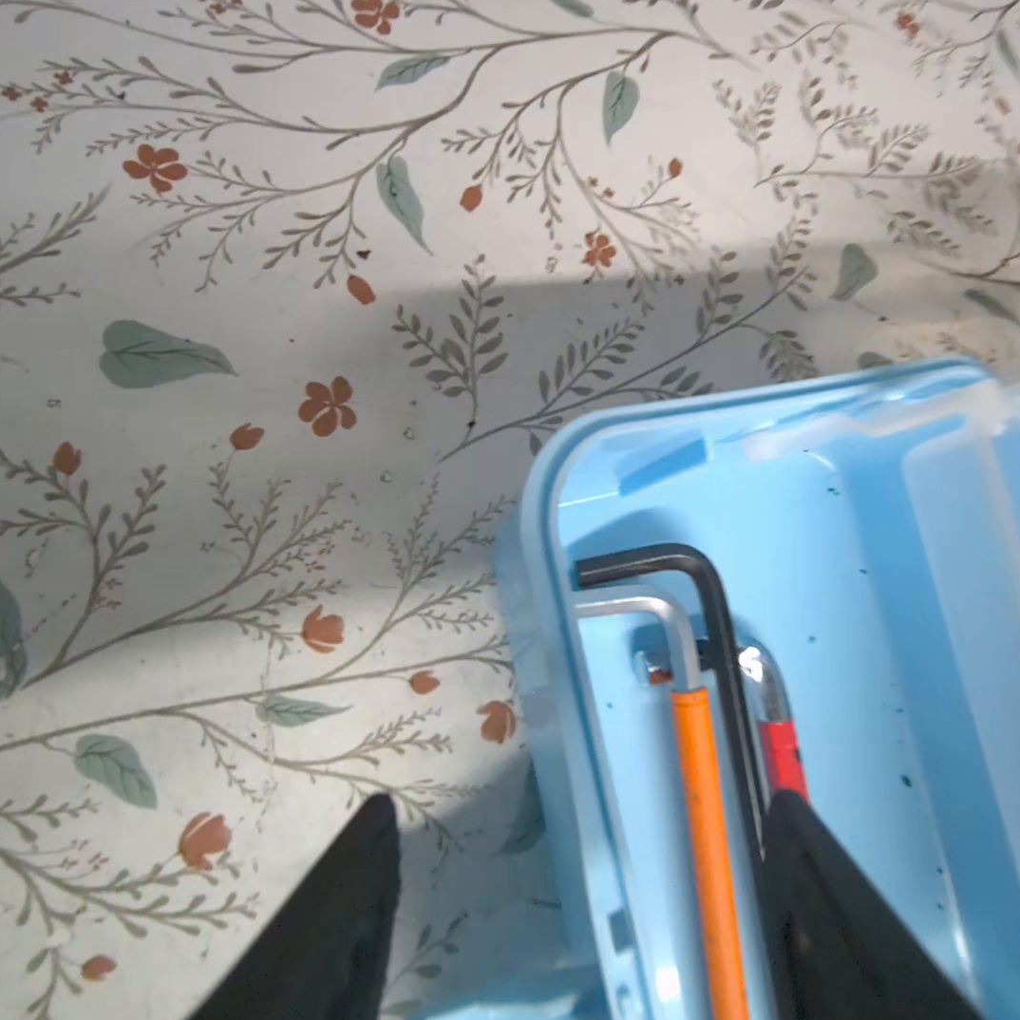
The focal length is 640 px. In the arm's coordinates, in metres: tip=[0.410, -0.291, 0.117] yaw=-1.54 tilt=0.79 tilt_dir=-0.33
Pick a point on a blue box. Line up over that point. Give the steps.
Blue box: at (831, 524)
Spot straight below the gripper: (458, 743)
Error right in the image ≈ 0.137 m
Error up in the image ≈ 0.066 m
Image right, in the arm's axes = (cos(yaw), sin(yaw)) = (cos(-1.54), sin(-1.54)) = (0.031, -1.000)
Image up, in the arm's axes = (-sin(yaw), cos(yaw)) = (1.000, 0.031)
Move = error right × image right + error up × image up = 0.137 × (0.031, -1.000) + 0.066 × (1.000, 0.031) = (0.070, -0.135) m
Target = tip + move = (0.410, -0.291) + (0.070, -0.135) = (0.480, -0.426) m
Distance to move = √(0.070² + (-0.135)²) = 0.152 m
Already lined up (within 0.02 m)? 0.152 ≥ 0.02, so no
